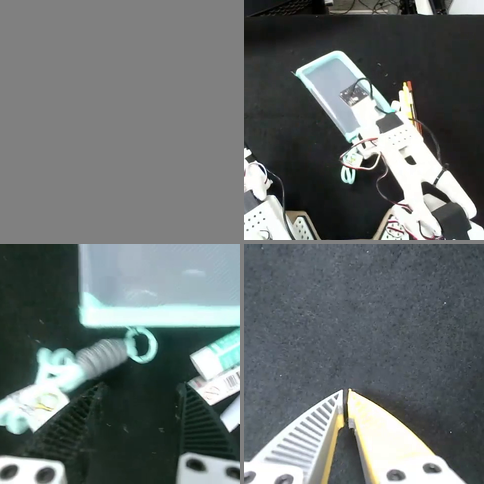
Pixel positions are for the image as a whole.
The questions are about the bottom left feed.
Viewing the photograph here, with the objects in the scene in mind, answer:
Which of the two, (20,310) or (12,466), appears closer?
(12,466)

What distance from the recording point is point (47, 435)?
93mm

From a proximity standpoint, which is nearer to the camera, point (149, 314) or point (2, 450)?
point (149, 314)

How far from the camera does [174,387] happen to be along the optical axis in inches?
6.95

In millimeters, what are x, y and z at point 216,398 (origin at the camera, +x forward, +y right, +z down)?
(162, 69, 24)

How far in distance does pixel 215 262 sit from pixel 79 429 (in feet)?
0.449

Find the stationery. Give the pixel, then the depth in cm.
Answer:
(230,376), 15.8 cm

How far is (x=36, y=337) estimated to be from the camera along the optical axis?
0.549 ft

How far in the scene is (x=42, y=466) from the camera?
7.5cm

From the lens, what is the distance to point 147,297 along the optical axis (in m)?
0.157

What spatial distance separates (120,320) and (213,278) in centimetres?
7.1

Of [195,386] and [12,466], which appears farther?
[195,386]

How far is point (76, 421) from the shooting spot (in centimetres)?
10.4

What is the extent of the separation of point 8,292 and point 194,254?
0.130 metres

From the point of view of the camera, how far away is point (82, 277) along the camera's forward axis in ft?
0.508

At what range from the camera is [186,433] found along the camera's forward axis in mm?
93

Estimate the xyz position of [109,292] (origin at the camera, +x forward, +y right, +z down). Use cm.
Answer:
(15.7, -0.7, -5.0)

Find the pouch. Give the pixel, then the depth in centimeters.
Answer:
[170,279], 15.4 centimeters

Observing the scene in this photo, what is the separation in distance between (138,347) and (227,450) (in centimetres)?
9.7
